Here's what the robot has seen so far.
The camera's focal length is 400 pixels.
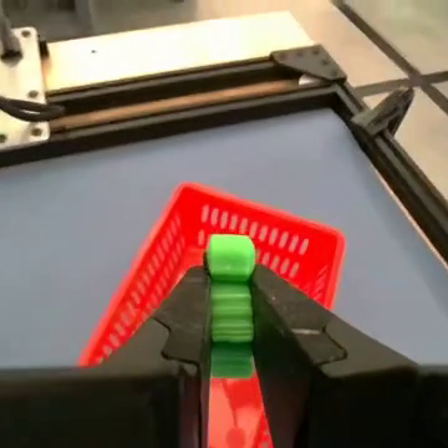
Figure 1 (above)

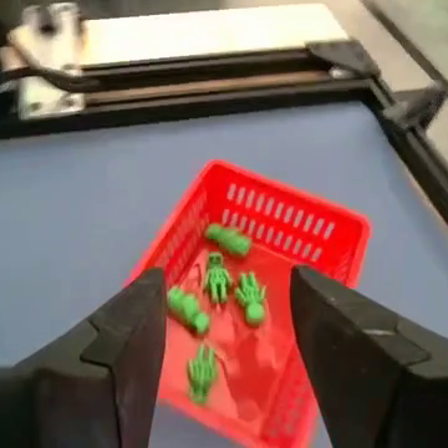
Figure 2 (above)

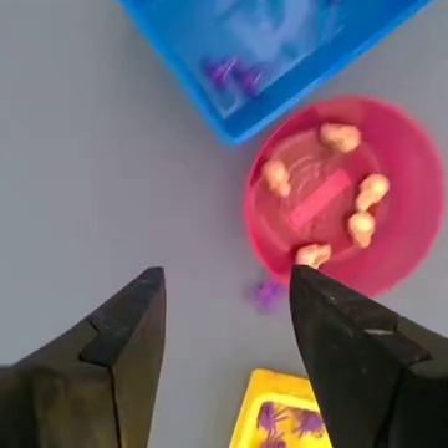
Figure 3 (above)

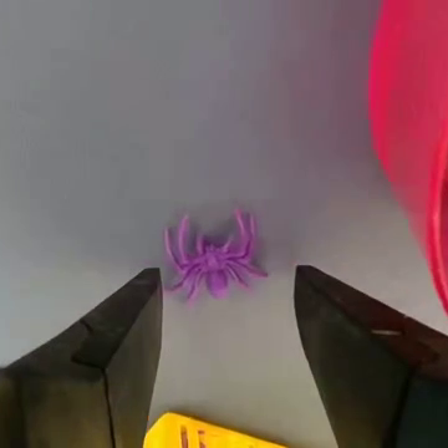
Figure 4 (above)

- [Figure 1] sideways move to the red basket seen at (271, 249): right by 47 millimeters
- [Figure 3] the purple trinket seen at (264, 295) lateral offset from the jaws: right by 44 millimeters
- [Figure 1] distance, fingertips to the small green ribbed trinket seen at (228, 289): 13 millimeters
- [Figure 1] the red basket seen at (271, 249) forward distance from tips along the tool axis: 160 millimeters
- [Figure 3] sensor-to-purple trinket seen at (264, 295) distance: 282 millimeters
